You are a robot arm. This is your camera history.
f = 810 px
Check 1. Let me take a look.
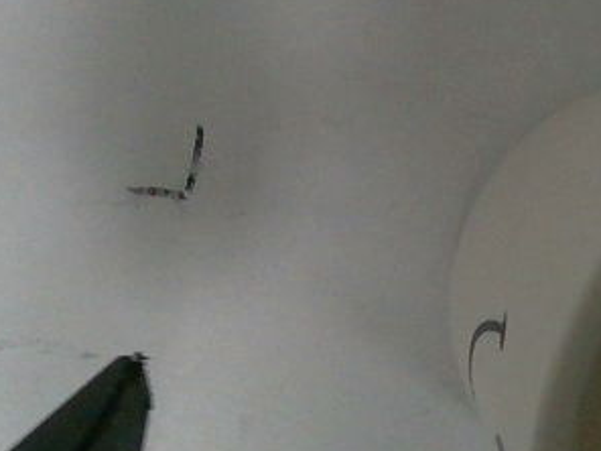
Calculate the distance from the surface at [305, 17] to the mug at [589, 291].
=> 9.0 centimetres.
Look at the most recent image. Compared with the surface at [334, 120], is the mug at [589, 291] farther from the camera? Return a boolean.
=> False
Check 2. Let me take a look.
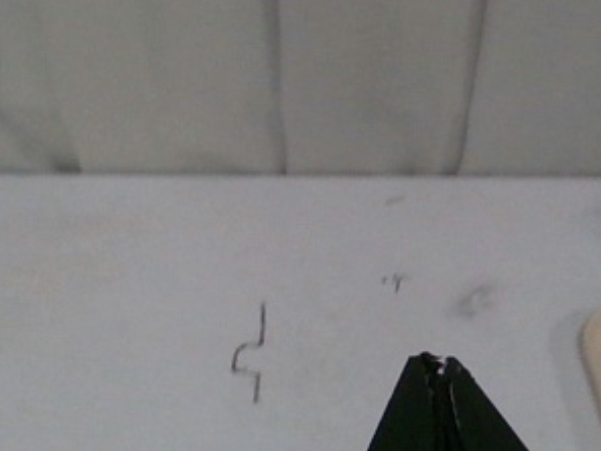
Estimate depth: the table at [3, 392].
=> 41.8 centimetres.
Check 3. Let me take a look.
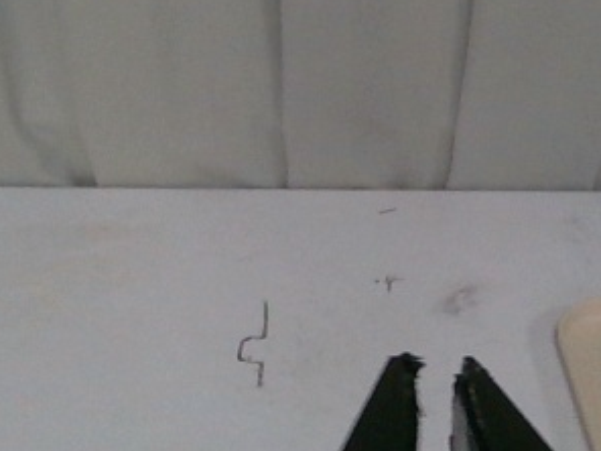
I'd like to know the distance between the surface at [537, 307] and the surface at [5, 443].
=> 31.0 centimetres.
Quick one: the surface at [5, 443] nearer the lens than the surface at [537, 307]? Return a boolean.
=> True
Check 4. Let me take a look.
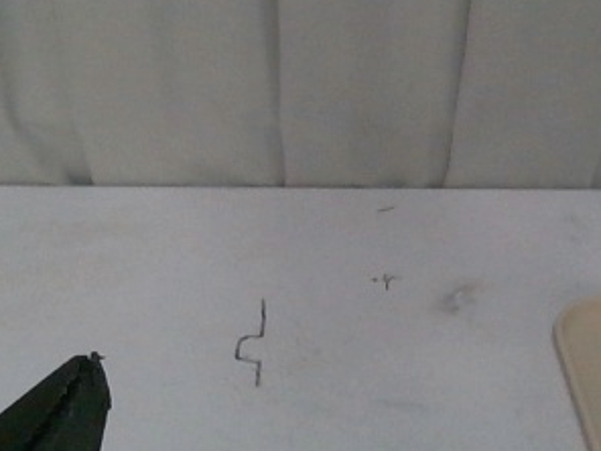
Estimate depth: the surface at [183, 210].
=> 59.5 centimetres.
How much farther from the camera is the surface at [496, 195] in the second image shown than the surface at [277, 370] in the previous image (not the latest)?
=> 8.8 centimetres.
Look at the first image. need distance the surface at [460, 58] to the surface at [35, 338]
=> 9.9 centimetres.
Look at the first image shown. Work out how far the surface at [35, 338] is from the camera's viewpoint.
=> 16.2 centimetres.
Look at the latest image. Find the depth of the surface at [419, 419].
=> 42.5 centimetres.
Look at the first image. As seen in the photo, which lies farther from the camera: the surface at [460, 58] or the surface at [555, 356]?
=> The surface at [460, 58].
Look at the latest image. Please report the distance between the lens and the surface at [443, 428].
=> 41.9 centimetres.
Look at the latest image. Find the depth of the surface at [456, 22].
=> 50.5 centimetres.
